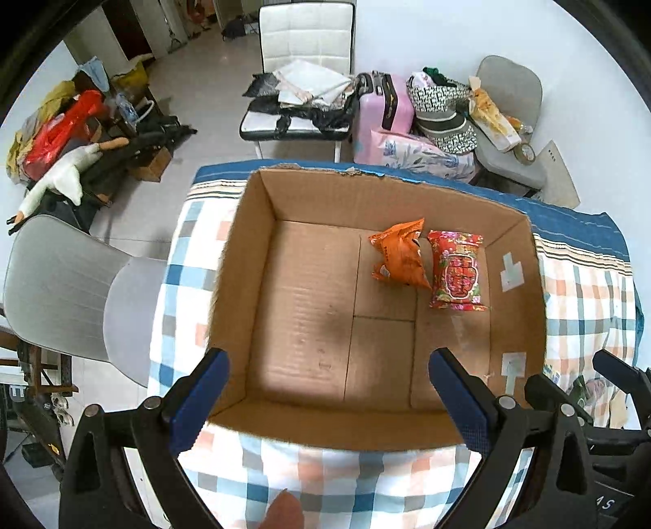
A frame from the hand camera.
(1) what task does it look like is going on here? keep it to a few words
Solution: sorting snack packets in a cardboard box
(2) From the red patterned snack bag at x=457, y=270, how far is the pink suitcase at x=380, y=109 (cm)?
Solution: 80.9 cm
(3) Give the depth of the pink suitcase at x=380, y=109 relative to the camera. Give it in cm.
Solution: 78.7 cm
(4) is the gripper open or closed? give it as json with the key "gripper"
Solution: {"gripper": "open"}
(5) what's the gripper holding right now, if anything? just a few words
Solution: nothing
